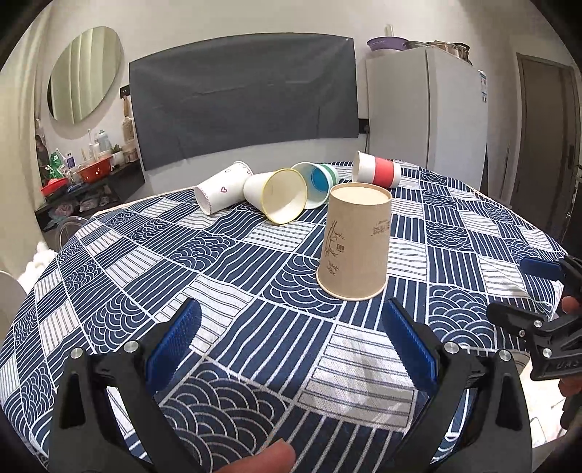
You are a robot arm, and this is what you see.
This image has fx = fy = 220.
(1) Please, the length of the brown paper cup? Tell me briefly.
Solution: Estimated 4.0 inches.
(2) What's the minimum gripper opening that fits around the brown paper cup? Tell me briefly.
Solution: Roughly 2.2 inches.
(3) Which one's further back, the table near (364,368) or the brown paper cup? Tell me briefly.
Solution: Farther: the brown paper cup
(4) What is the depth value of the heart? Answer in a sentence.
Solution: It's 13.3 inches away.
